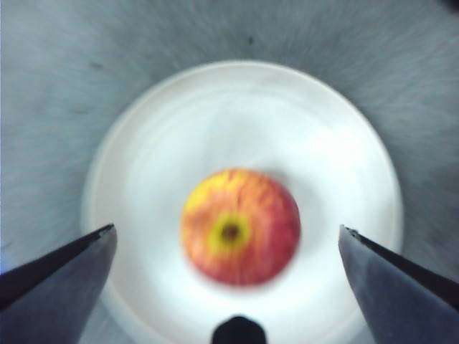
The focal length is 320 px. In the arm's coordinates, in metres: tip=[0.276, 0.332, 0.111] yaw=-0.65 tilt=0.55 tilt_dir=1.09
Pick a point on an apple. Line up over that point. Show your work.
Apple: pixel (240, 226)
Going straight down, the gripper lands at: (240, 231)
Offset right in the image ≈ 0.000 m
Offset up in the image ≈ 0.002 m
Image right, in the arm's axes = (cos(yaw), sin(yaw)) = (cos(-0.65), sin(-0.65)) = (0.796, -0.605)
Image up, in the arm's axes = (-sin(yaw), cos(yaw)) = (0.605, 0.796)
Move = offset right · image right + offset up · image up = 0.000 · (0.796, -0.605) + 0.002 · (0.605, 0.796) = (0.001, 0.002) m
Target = tip + move = (0.276, 0.332) + (0.001, 0.002) = (0.277, 0.334) m
Length of the move = √(0.001² + 0.002²) = 0.002 m
Already lined up (within 0.02 m)? 0.002 < 0.02, so yes
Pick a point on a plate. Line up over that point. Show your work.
Plate: pixel (308, 129)
Going straight down, the gripper lands at: (240, 231)
Offset right in the image ≈ 0.043 m
Offset up in the image ≈ 0.069 m
Image right, in the arm's axes = (cos(yaw), sin(yaw)) = (cos(-0.65), sin(-0.65)) = (0.796, -0.605)
Image up, in the arm's axes = (-sin(yaw), cos(yaw)) = (0.605, 0.796)
Move = offset right · image right + offset up · image up = 0.043 · (0.796, -0.605) + 0.069 · (0.605, 0.796) = (0.076, 0.029) m
Target = tip + move = (0.276, 0.332) + (0.076, 0.029) = (0.352, 0.361) m
Length of the move = √(0.076² + 0.029²) = 0.081 m
Already lined up (within 0.02 m)? 0.081 ≥ 0.02, so no
